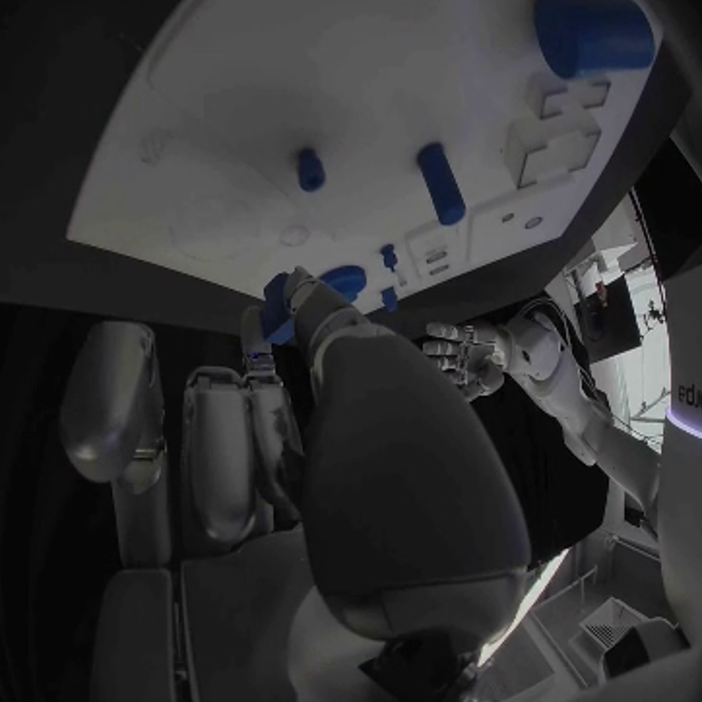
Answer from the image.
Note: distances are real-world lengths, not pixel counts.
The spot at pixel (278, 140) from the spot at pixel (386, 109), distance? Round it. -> 5 cm
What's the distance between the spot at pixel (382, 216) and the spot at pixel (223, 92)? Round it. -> 15 cm
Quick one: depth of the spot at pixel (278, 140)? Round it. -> 10 cm
